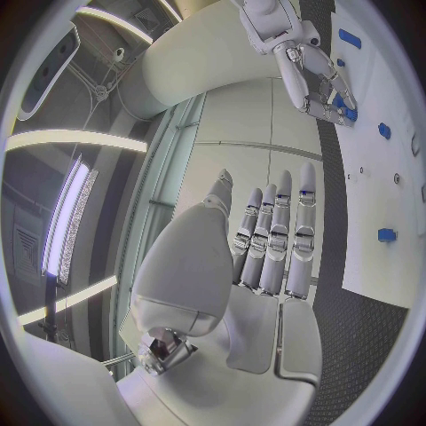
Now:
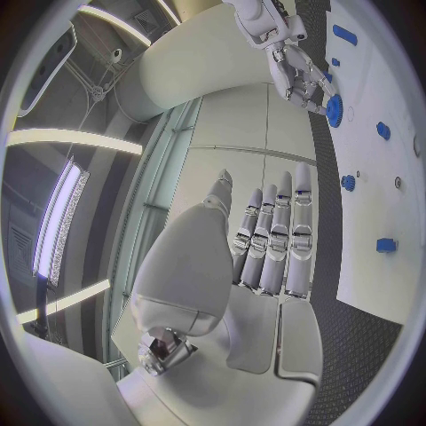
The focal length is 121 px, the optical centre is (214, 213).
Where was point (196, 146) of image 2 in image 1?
[201, 142]
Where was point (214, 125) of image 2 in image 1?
[218, 121]
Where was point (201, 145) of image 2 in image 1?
[206, 142]
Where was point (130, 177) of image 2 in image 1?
[135, 174]
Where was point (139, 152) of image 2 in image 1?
[144, 149]
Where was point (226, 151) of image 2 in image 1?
[231, 146]
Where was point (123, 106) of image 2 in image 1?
[127, 105]
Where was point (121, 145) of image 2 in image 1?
[125, 143]
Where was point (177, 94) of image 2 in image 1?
[181, 91]
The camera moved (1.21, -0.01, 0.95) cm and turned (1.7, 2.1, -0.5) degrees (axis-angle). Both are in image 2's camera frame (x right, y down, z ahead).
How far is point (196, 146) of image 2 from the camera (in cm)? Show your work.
Match in image 1: (201, 142)
Lens distortion: too large to triangulate
Depth by eye ≈ 110.3 cm
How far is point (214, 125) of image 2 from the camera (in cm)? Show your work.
Match in image 1: (218, 121)
Lens distortion: too large to triangulate
Depth by eye ≈ 106.3 cm
